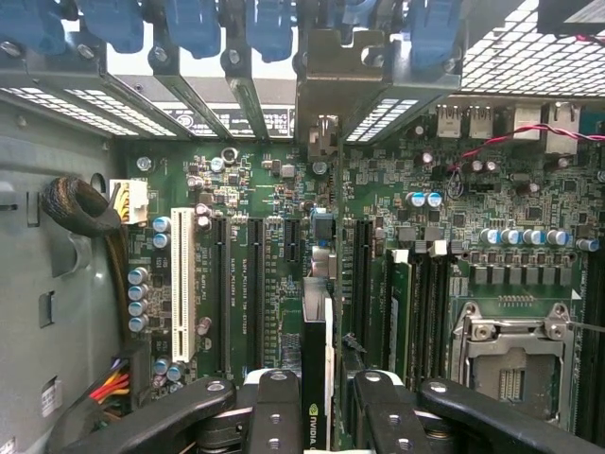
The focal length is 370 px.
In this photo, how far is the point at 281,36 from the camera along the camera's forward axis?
9.5cm

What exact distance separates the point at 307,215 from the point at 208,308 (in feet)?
0.261

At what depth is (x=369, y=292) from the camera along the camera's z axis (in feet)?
0.714

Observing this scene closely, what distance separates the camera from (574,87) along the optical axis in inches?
6.61

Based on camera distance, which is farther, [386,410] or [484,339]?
[484,339]

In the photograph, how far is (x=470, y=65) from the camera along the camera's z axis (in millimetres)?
143

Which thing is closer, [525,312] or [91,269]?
[91,269]

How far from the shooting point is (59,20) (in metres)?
0.096

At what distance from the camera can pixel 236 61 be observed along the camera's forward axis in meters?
0.103

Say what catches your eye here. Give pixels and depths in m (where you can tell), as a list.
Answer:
- green motherboard (285, 189): 0.216 m
- empty processor socket (510, 363): 0.224 m
- gpu (317, 379)

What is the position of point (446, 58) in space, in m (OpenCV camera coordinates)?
(0.040, -0.047, 0.101)

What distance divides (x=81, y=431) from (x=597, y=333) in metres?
0.287

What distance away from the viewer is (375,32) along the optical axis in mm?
100

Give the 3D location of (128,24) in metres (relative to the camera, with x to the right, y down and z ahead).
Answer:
(-0.044, -0.052, 0.093)

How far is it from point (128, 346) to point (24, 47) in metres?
0.159

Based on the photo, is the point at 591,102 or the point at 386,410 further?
the point at 591,102

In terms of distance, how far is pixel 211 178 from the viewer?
0.701 feet

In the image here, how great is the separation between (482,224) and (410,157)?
59mm
